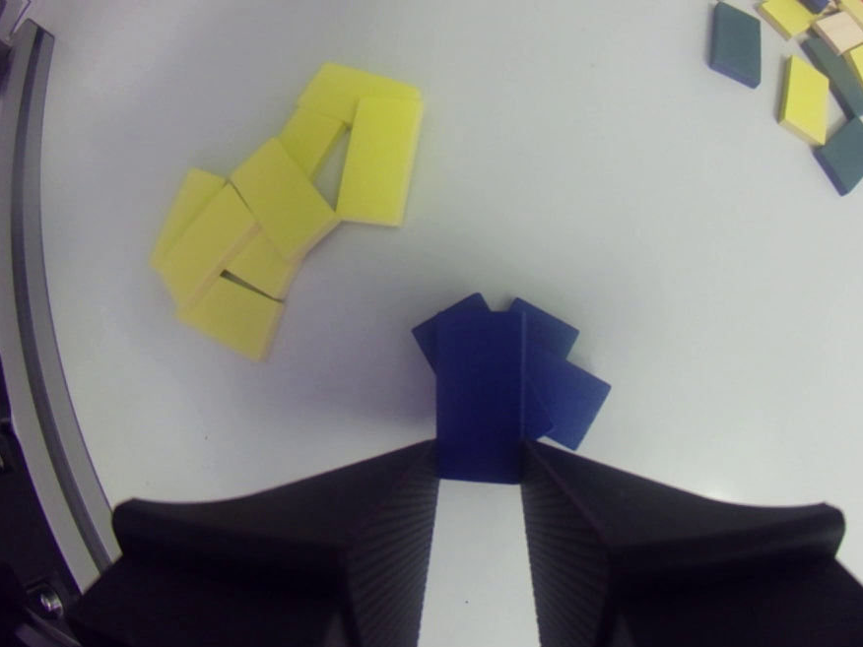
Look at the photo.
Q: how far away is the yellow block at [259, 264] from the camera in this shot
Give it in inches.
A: 5.2
